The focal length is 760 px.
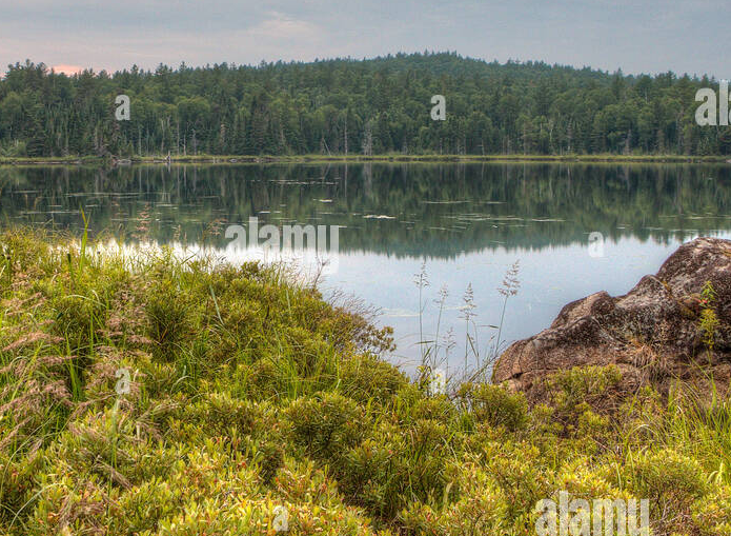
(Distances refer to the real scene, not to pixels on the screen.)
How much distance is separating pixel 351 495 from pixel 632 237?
943 inches

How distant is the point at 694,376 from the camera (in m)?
7.78

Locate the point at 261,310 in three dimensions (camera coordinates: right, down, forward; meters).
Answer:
(-1.05, 0.42, 7.53)

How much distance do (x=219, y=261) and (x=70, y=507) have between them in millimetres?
7602

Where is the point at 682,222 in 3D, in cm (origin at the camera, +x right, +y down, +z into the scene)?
(1171, -166, 3014)

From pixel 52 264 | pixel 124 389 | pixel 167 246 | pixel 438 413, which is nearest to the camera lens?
pixel 124 389

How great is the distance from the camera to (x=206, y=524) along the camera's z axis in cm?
262

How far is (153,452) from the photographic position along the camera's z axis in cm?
361

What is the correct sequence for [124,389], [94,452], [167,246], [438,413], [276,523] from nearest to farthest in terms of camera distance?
[276,523] → [94,452] → [124,389] → [438,413] → [167,246]

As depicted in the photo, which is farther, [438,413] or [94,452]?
[438,413]

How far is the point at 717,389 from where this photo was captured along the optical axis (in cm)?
758

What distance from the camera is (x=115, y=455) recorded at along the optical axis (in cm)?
347

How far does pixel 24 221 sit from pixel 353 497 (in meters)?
21.4

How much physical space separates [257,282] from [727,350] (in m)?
4.84

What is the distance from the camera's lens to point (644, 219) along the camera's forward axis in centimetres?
3184

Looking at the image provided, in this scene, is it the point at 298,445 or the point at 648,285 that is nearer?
the point at 298,445

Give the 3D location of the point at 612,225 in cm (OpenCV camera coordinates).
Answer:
(904, -153, 2957)

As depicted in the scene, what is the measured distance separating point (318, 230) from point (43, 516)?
20587 mm

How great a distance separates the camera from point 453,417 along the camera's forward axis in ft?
18.2

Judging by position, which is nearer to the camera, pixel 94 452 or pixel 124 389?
pixel 94 452

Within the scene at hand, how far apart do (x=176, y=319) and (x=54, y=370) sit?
3.67 ft

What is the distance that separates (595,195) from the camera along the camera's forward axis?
45.2 meters

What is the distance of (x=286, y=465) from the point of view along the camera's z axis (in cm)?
369
